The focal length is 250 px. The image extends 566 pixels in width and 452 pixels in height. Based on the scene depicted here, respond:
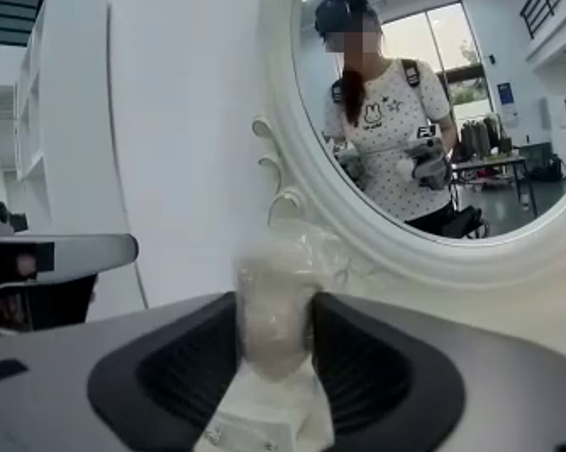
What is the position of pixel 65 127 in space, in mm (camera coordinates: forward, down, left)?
(636, -284, 715)

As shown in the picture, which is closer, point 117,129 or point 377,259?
point 377,259

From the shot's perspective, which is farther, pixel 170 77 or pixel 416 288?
pixel 170 77

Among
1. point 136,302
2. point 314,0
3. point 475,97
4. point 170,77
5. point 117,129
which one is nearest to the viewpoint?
point 475,97

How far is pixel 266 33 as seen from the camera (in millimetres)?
321

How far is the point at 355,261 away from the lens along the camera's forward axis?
371mm

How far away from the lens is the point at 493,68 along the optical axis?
22.7 cm

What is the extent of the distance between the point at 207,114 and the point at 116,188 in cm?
54.2

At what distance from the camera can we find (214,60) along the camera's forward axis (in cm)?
45.1

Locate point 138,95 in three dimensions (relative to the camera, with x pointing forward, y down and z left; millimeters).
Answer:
(642, -379, 446)

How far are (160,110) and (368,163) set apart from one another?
562 millimetres

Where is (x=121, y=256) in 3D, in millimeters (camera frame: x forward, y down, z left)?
(175, 27, 120)

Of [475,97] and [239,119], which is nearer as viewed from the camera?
[475,97]

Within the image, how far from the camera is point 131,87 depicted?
0.654 m

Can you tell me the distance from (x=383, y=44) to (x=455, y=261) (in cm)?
30.5

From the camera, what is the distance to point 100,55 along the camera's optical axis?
0.683 m

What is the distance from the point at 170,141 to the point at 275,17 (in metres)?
0.422

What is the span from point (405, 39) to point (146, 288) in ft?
3.361

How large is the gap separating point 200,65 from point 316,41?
0.295 m

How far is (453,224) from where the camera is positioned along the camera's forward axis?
307mm

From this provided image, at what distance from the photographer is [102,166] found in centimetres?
75.9

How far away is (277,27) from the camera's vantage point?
309 millimetres

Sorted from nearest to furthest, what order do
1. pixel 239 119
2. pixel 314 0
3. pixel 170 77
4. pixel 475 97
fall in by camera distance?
pixel 475 97, pixel 314 0, pixel 239 119, pixel 170 77
